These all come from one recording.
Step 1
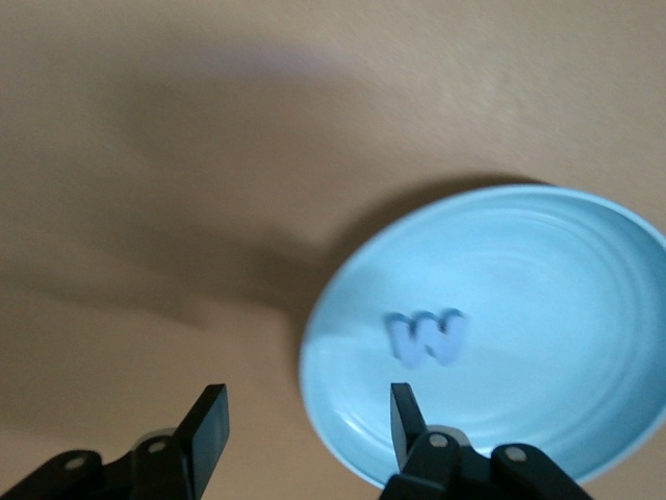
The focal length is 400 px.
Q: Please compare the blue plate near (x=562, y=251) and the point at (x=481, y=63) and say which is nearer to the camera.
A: the point at (x=481, y=63)
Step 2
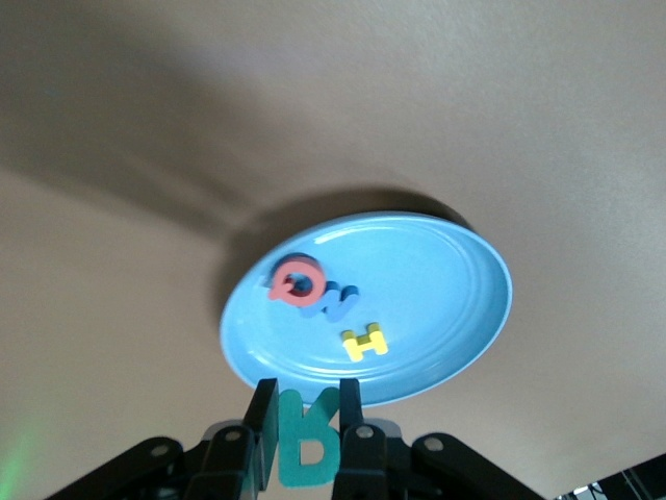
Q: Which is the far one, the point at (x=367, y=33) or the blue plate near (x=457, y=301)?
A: the blue plate near (x=457, y=301)
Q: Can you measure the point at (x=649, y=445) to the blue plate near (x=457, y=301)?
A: 19.2 inches
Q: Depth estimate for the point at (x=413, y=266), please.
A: 10.6 inches
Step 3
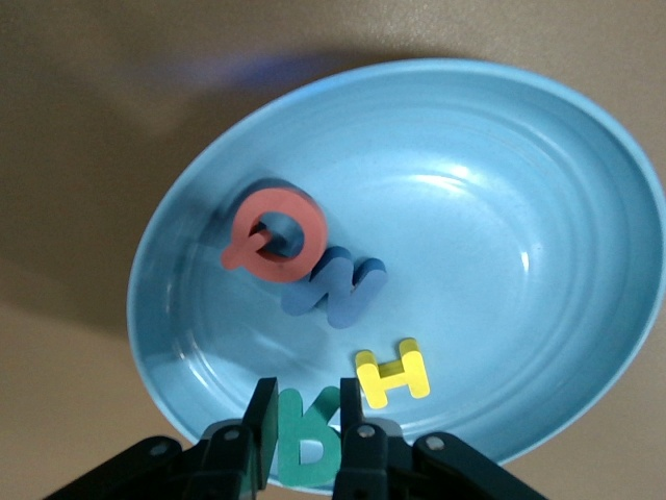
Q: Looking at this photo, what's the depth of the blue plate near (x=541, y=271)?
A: 6.5 inches
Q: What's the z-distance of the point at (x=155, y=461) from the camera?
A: 4.0 inches
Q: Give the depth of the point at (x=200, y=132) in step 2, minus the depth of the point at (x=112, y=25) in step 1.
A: 1.2 inches
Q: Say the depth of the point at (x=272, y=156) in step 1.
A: 7.3 inches
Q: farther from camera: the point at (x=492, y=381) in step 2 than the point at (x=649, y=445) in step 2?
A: no
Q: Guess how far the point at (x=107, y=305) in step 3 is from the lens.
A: 6.3 inches
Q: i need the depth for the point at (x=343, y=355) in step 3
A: 7.0 inches
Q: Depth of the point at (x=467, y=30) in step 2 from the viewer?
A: 7.1 inches
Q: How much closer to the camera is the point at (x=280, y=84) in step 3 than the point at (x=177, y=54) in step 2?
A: 1.8 inches
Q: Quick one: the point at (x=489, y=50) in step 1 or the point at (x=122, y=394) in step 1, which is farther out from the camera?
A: the point at (x=122, y=394) in step 1
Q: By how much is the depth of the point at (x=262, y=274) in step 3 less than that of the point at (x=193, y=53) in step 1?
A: 1.2 inches
